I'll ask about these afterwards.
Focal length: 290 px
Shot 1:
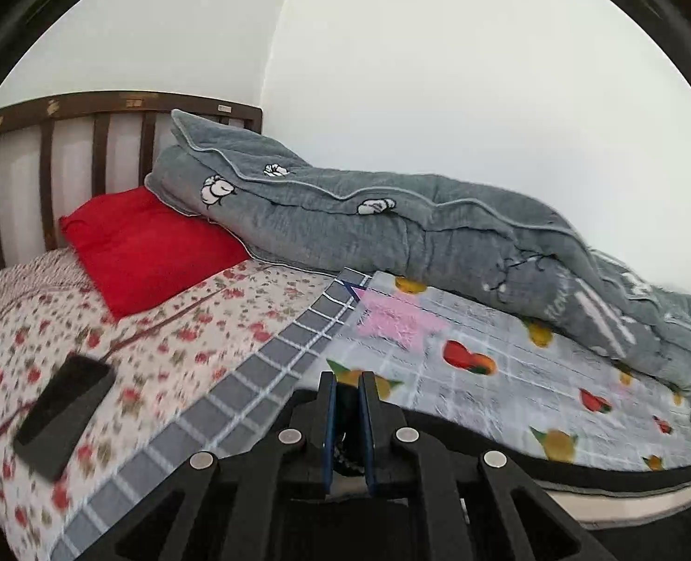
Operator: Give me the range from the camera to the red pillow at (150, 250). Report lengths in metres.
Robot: 0.378 metres
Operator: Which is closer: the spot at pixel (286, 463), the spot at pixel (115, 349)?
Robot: the spot at pixel (286, 463)
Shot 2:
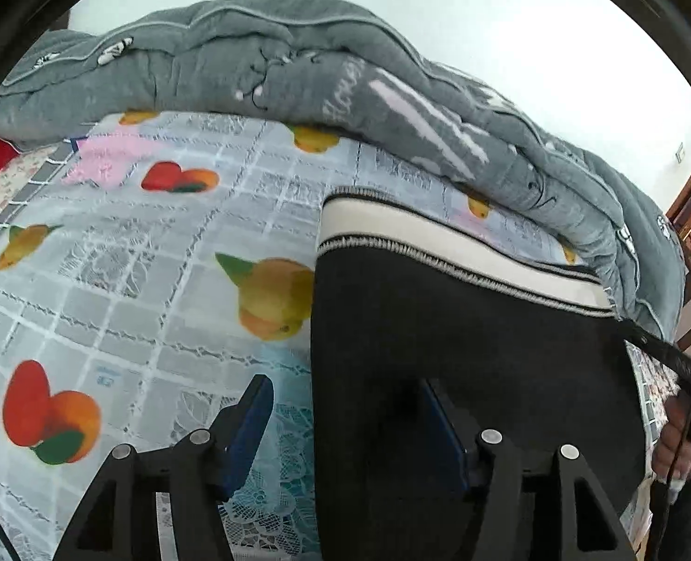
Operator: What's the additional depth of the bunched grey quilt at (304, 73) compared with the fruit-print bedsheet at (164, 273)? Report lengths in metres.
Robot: 0.122 metres
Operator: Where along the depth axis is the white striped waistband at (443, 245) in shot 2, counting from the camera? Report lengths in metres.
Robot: 0.162 metres
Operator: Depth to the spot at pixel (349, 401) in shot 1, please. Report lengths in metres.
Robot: 0.108 metres
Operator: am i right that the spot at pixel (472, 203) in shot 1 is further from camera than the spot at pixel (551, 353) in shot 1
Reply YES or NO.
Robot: YES
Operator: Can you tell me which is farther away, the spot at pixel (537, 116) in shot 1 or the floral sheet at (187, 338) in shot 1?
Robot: the spot at pixel (537, 116) in shot 1
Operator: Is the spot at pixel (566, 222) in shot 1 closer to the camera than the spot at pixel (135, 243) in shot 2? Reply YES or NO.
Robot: NO
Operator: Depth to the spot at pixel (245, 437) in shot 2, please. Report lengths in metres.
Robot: 0.077 metres
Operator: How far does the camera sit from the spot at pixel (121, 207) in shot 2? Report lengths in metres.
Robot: 0.188 metres
